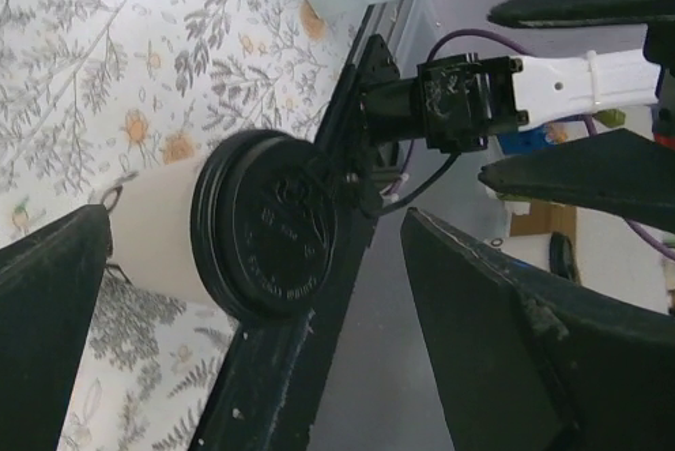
fingertips → the black lid @ (263, 207) (metres): 0.078
depth of the cup @ (233, 228) (metres): 0.213
lateral gap to the cup @ (233, 228) (metres): 0.009 to the left
